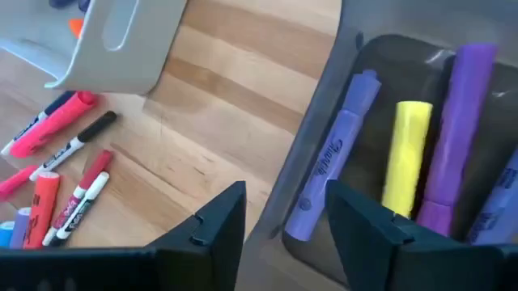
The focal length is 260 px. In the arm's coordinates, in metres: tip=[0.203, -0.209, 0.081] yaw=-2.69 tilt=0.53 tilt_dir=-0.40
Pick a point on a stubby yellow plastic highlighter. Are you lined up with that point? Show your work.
Stubby yellow plastic highlighter: at (413, 110)
Spot straight below the gripper: (318, 176)
Error right in the image ≈ 0.055 m
Error up in the image ≈ 0.041 m
Image right, in the arm's axes = (cos(yaw), sin(yaw)) = (cos(-2.69), sin(-2.69)) = (-0.900, -0.436)
Image up, in the arm's axes = (-sin(yaw), cos(yaw)) = (0.436, -0.900)
Move = error right × image right + error up × image up = 0.055 × (-0.900, -0.436) + 0.041 × (0.436, -0.900) = (-0.032, -0.061) m
Target = tip + move = (0.203, -0.209) + (-0.032, -0.061) = (0.171, -0.270) m
Distance to move = √((-0.032)² + (-0.061)²) = 0.069 m
Lined up (within 0.02 m)? 0.069 ≥ 0.02, so no
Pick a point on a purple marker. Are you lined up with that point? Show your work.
Purple marker: at (364, 87)
Spot straight below the gripper: (318, 176)
Error right in the image ≈ 0.029 m
Error up in the image ≈ 0.058 m
Image right, in the arm's axes = (cos(yaw), sin(yaw)) = (cos(-2.69), sin(-2.69)) = (-0.900, -0.436)
Image up, in the arm's axes = (-sin(yaw), cos(yaw)) = (0.436, -0.900)
Move = error right × image right + error up × image up = 0.029 × (-0.900, -0.436) + 0.058 × (0.436, -0.900) = (-0.001, -0.065) m
Target = tip + move = (0.203, -0.209) + (-0.001, -0.065) = (0.202, -0.274) m
Distance to move = √((-0.001)² + (-0.065)²) = 0.065 m
Lined up (within 0.02 m)? 0.065 ≥ 0.02, so no
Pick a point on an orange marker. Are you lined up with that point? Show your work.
Orange marker: at (47, 182)
Spot straight below the gripper: (318, 176)
Error right in the image ≈ -0.278 m
Error up in the image ≈ -0.014 m
Image right, in the arm's axes = (cos(yaw), sin(yaw)) = (cos(-2.69), sin(-2.69)) = (-0.900, -0.436)
Image up, in the arm's axes = (-sin(yaw), cos(yaw)) = (0.436, -0.900)
Move = error right × image right + error up × image up = -0.278 × (-0.900, -0.436) + (-0.014) × (0.436, -0.900) = (0.244, 0.134) m
Target = tip + move = (0.203, -0.209) + (0.244, 0.134) = (0.447, -0.075) m
Distance to move = √(0.244² + 0.134²) = 0.278 m
Lined up (within 0.02 m)? 0.278 ≥ 0.02, so no
